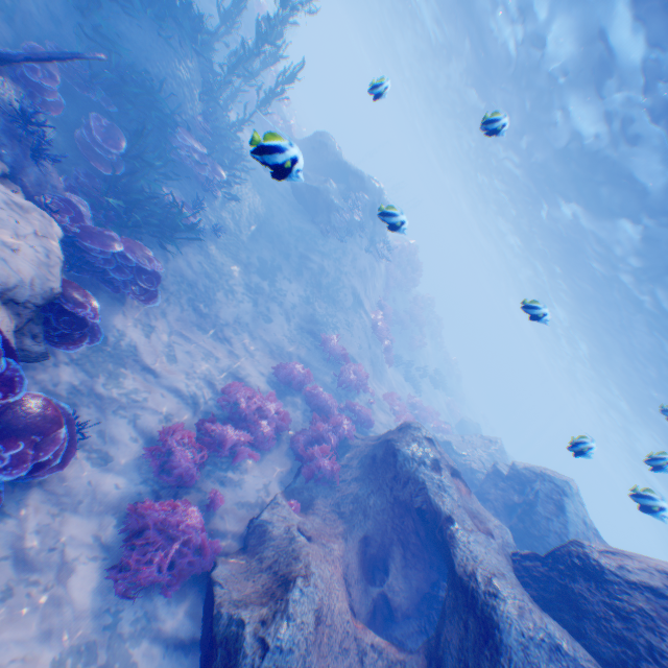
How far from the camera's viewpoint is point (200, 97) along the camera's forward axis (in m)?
11.6

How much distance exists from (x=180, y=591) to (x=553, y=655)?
5.72 m

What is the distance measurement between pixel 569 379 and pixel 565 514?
44.3m

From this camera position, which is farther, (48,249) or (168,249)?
(168,249)

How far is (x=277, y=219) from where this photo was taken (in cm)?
1545

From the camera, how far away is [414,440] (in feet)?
29.3

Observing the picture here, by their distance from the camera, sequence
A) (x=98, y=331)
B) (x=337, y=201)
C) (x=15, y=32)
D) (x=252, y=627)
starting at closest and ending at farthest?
(x=252, y=627) < (x=98, y=331) < (x=15, y=32) < (x=337, y=201)

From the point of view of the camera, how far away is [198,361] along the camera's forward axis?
9602 millimetres

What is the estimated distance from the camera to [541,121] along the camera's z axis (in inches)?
647

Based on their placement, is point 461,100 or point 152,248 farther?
point 461,100

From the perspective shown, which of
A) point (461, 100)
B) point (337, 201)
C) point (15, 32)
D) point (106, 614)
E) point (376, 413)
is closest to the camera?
point (106, 614)

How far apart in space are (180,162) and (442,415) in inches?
987

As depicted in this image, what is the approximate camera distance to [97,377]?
6.95m

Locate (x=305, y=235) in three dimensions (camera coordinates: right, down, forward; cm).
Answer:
(-140, -481, 1630)

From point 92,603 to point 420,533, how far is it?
20.5 feet

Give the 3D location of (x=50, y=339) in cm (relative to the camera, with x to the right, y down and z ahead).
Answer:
(-443, 9, 523)

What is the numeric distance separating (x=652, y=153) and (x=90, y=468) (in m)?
17.9

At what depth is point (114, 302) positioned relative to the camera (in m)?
7.85

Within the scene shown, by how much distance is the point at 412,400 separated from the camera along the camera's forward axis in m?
20.4

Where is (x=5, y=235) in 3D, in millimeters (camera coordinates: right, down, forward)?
(-4292, -1290, 4367)

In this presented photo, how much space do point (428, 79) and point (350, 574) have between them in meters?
37.6

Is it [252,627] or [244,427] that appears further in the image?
[244,427]

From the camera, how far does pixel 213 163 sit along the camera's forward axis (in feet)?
39.1
